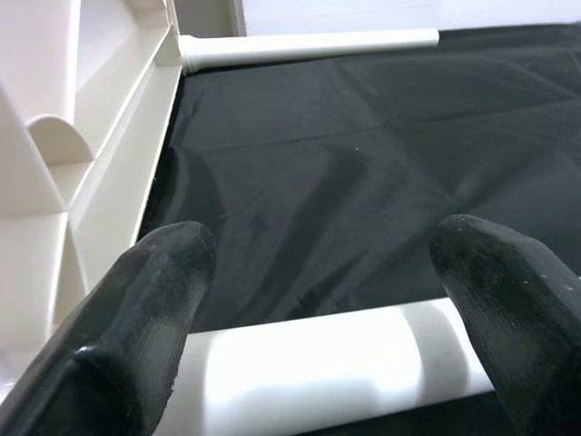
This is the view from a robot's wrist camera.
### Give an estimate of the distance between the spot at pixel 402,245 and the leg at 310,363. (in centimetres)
11.4

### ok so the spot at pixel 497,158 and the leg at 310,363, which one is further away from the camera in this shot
spot at pixel 497,158

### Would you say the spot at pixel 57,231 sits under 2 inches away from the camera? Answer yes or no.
No.

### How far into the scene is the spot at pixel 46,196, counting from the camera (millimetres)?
107

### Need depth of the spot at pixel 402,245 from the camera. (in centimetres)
20.7

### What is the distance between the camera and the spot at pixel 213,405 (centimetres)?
10.3

